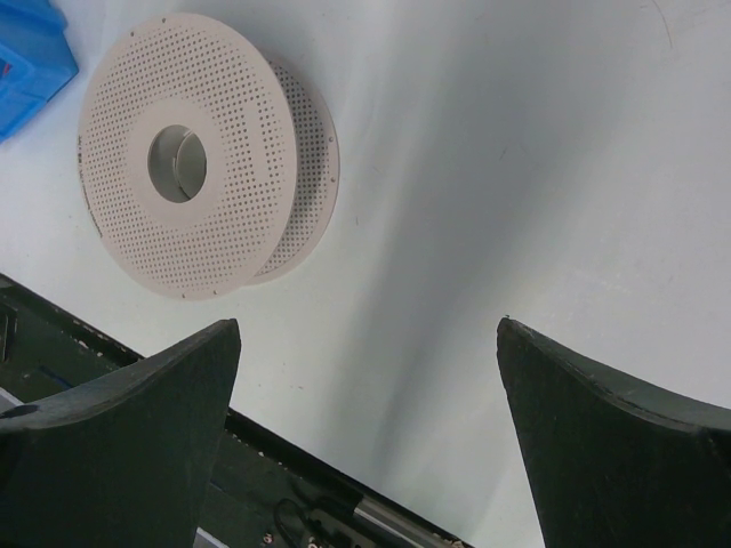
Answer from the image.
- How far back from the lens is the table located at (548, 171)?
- Along the camera's viewing axis, the table located at (548, 171) is 29.0 centimeters out.
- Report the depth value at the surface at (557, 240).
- From where the picture was taken, the surface at (557, 240) is about 29.5 centimeters away.
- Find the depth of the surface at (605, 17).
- Along the camera's viewing axis, the surface at (605, 17) is 26.6 centimeters out.
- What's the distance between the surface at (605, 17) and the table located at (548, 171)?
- The straight-line distance between the surface at (605, 17) and the table located at (548, 171) is 9.4 centimeters.
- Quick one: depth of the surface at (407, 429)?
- The distance from the camera to the surface at (407, 429) is 35.7 centimeters.
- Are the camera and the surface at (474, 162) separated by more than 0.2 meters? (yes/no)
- yes
